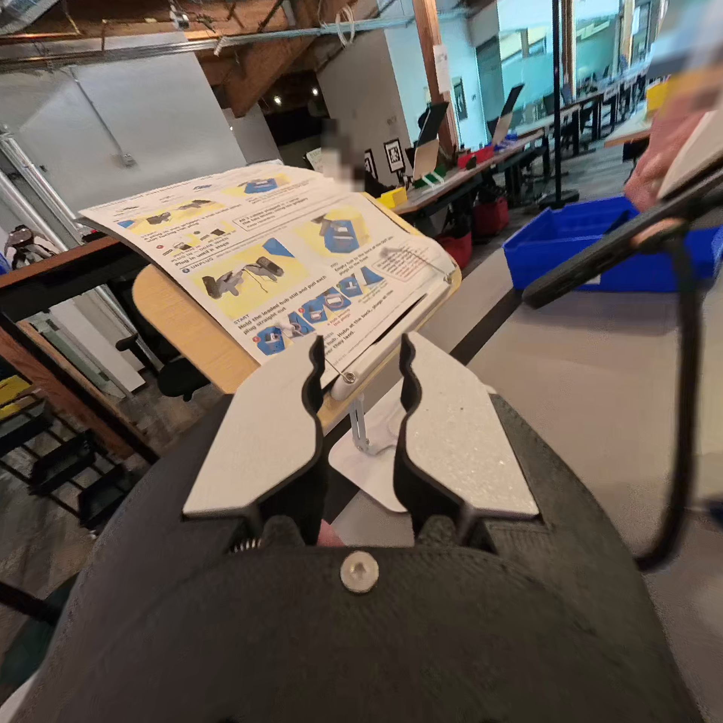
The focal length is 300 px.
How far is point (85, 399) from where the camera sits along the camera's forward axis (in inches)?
55.20

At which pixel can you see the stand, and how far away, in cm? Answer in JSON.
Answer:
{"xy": [371, 465], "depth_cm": 40.3}

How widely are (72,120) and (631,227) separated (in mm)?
4811

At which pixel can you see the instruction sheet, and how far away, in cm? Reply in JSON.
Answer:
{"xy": [297, 270], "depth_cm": 33.8}

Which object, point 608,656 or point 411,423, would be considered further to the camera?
point 411,423

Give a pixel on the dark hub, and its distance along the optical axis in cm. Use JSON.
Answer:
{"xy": [610, 250], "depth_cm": 13.4}

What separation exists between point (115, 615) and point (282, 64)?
6.98 metres

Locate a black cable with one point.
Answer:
(681,391)

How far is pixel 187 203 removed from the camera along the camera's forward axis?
391mm

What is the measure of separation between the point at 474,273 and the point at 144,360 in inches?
66.29

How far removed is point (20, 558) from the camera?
5.616 ft

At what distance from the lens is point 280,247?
0.35 metres

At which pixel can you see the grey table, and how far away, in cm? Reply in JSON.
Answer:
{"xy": [567, 371], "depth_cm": 41.6}

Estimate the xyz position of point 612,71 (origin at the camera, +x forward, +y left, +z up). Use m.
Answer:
(4.855, -4.011, 4.638)

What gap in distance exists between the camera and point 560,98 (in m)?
2.84

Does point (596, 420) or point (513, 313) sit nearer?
point (596, 420)

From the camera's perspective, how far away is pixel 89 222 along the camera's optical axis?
0.36 meters

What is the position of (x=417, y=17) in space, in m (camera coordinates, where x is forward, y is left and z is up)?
(3.444, -0.639, 3.906)

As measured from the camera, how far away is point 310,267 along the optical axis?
0.34 metres

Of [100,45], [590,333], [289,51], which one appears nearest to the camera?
[590,333]

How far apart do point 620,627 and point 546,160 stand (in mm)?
5468

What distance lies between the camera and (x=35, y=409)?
148.5 cm
